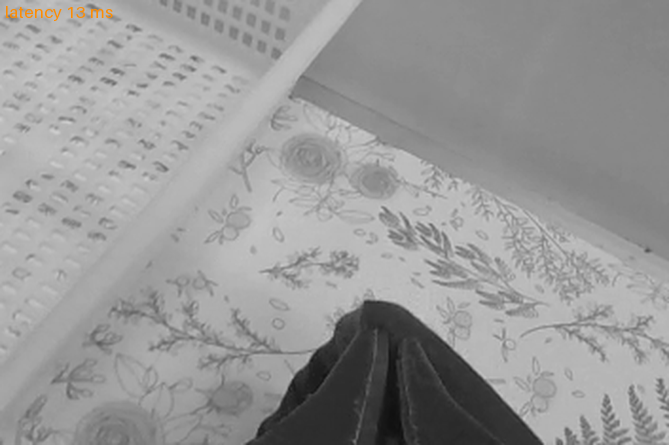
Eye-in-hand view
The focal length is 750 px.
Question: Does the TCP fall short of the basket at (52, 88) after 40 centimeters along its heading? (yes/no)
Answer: no

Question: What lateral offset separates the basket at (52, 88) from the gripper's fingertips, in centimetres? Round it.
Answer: 20 centimeters left

